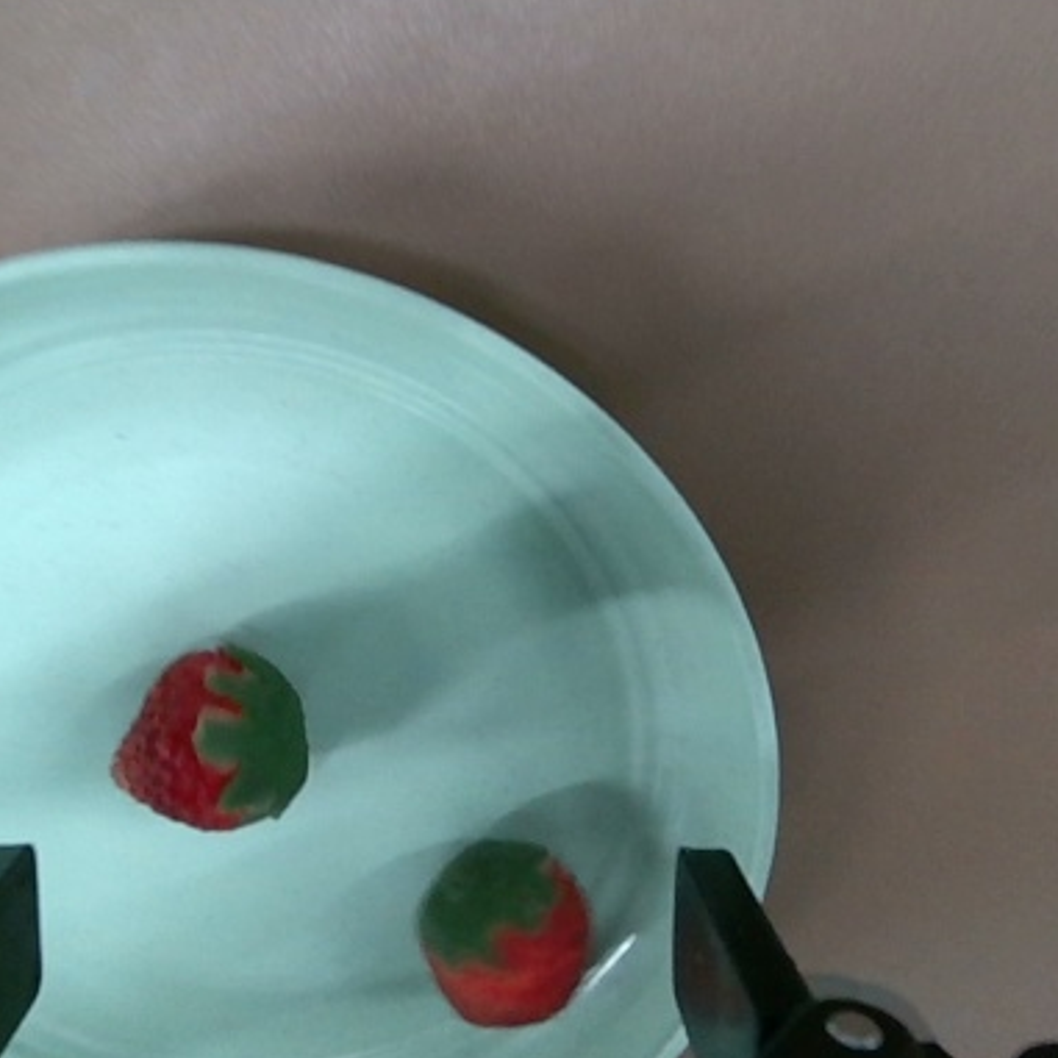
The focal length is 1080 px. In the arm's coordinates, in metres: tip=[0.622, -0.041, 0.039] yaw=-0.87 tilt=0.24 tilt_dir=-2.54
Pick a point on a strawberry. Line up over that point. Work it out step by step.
Strawberry: at (212, 756)
Spot straight below the gripper: (376, 736)
Offset right in the picture ≈ -0.025 m
Offset up in the picture ≈ 0.009 m
Picture right, in the arm's axes = (cos(yaw), sin(yaw)) = (cos(-0.87), sin(-0.87)) = (0.645, -0.764)
Picture up, in the arm's axes = (-sin(yaw), cos(yaw)) = (0.764, 0.645)
Move = offset right * picture right + offset up * picture up = -0.025 * (0.645, -0.764) + 0.009 * (0.764, 0.645) = (-0.009, 0.025) m
New position = tip + move = (0.622, -0.041) + (-0.009, 0.025) = (0.613, -0.016) m
Length of the move = sqrt((-0.009)^2 + 0.025^2) = 0.027 m
Lined up before the move (within 0.02 m)? 0.027 >= 0.02, so no
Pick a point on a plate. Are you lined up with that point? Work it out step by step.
Plate: at (65, 467)
Spot straight below the gripper: (376, 736)
Offset right in the picture ≈ -0.051 m
Offset up in the picture ≈ 0.052 m
Picture right, in the arm's axes = (cos(yaw), sin(yaw)) = (cos(-0.87), sin(-0.87)) = (0.645, -0.764)
Picture up, in the arm's axes = (-sin(yaw), cos(yaw)) = (0.764, 0.645)
Move = offset right * picture right + offset up * picture up = -0.051 * (0.645, -0.764) + 0.052 * (0.764, 0.645) = (0.007, 0.073) m
New position = tip + move = (0.622, -0.041) + (0.007, 0.073) = (0.629, 0.032) m
Length of the move = sqrt(0.007^2 + 0.073^2) = 0.073 m
Lined up (within 0.02 m)? 0.073 >= 0.02, so no
